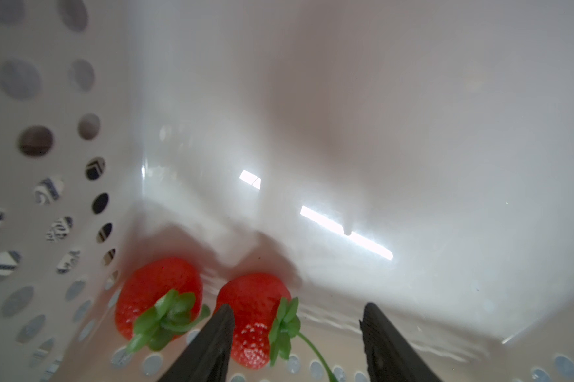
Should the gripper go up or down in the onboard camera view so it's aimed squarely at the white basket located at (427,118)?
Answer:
up
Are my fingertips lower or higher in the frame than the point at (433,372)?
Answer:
higher
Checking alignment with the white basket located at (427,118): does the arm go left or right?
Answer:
right
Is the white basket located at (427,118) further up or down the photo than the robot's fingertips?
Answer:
up
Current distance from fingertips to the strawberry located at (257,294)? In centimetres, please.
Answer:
3
